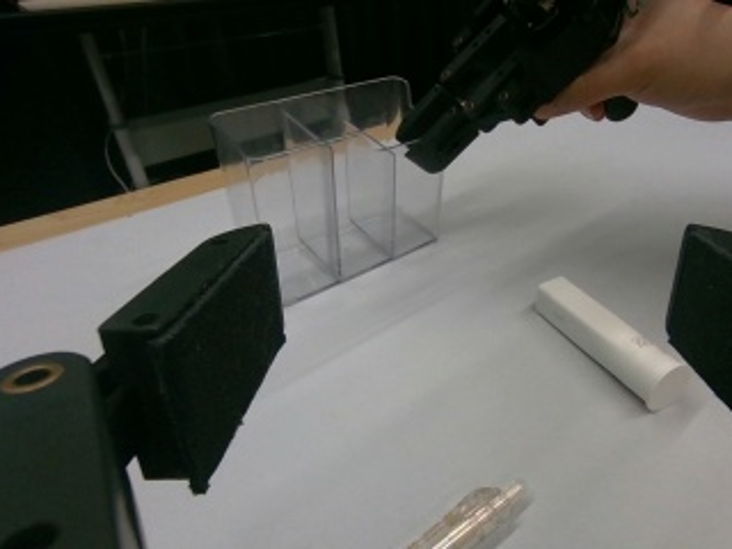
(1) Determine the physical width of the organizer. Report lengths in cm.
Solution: 11
